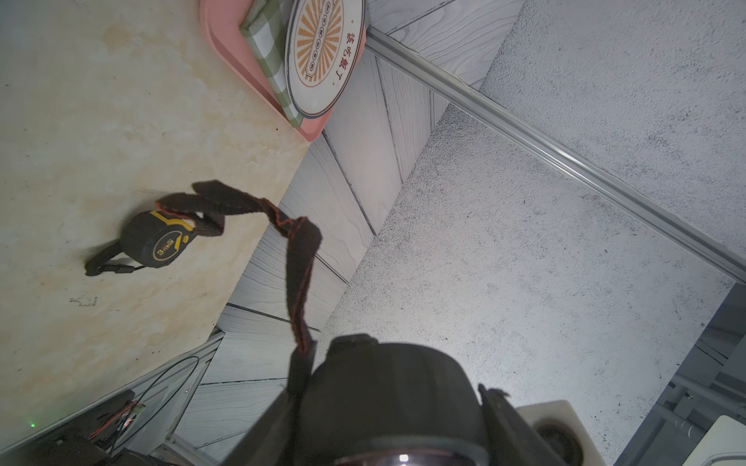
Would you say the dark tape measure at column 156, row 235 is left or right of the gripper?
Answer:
left
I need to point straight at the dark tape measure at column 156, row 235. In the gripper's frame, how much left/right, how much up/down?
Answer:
9.5 inches to the left, then 1.0 inches down
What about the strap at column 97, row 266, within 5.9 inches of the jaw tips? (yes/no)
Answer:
no
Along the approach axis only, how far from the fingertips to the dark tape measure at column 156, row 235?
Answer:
7.5 inches
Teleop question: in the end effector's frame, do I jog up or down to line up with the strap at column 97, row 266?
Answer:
down
